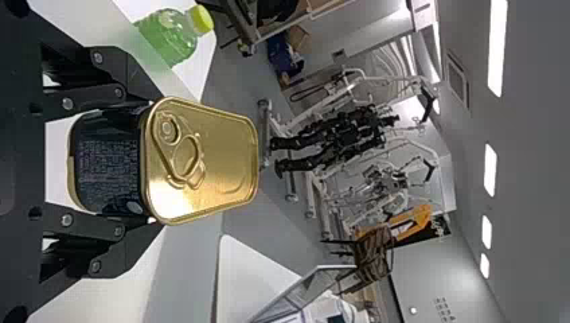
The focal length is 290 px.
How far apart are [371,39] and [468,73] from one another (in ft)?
4.920

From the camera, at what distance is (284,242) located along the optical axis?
9.602 ft

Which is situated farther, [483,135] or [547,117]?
[483,135]

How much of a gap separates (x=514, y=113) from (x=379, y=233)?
7.029ft

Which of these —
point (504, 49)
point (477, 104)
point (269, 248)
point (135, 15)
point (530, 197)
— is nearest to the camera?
point (135, 15)

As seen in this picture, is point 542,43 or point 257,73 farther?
point 257,73

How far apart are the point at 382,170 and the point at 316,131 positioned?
1401 mm

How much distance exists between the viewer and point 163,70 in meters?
0.348

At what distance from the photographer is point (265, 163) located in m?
2.986

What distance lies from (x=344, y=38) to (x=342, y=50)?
0.190m

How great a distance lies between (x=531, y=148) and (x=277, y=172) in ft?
9.647

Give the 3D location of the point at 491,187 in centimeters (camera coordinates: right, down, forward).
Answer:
(328.5, 44.5, 469.9)

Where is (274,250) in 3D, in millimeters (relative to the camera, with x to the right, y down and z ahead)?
(-131, 841, 2708)

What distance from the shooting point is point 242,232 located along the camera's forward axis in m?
2.337

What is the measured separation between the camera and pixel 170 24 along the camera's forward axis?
33.0 cm

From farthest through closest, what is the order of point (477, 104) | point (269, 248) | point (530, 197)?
1. point (477, 104)
2. point (530, 197)
3. point (269, 248)

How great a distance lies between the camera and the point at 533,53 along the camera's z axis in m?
2.797

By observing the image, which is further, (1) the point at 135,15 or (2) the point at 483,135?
(2) the point at 483,135

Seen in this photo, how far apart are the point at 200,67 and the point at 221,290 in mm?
467

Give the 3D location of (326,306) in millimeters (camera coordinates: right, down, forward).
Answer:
(127, 502, 1000)

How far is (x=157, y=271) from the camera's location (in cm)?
33.5

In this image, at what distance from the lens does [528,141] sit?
3333mm

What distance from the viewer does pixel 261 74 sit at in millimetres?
3949
